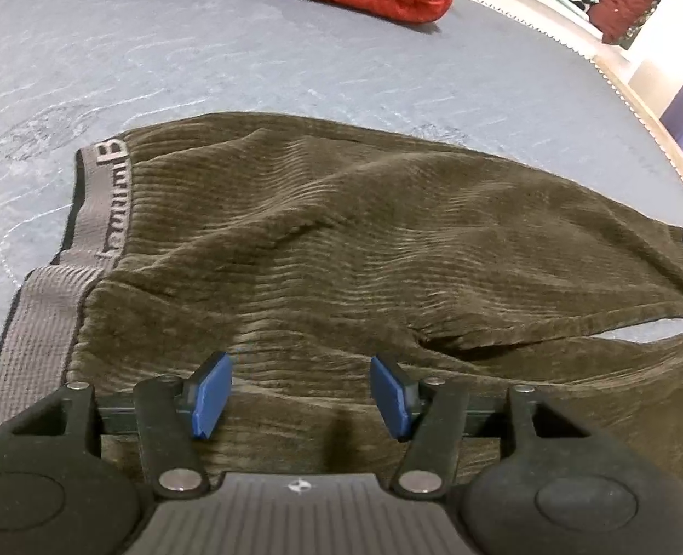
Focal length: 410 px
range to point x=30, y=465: 5.0 centimeters
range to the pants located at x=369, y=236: 30.3 centimeters
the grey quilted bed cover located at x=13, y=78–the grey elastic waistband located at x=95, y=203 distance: 32.2 centimeters
